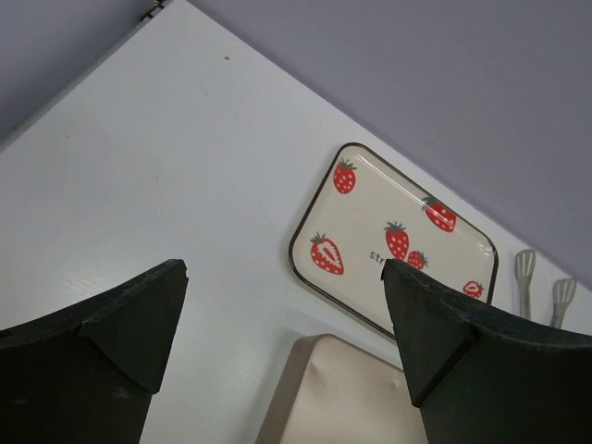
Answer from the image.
Along the viewing direction, how far away is the spot at 545,136?
The spot at 545,136 sits about 52.4 cm away.
What is the distance between the spot at 573,115 and the spot at 483,210, measured point to point?
It comes to 23.8 cm.
Tell me whether the spot at 531,220 is closer to the camera than the spot at 493,395. Yes or no?
No
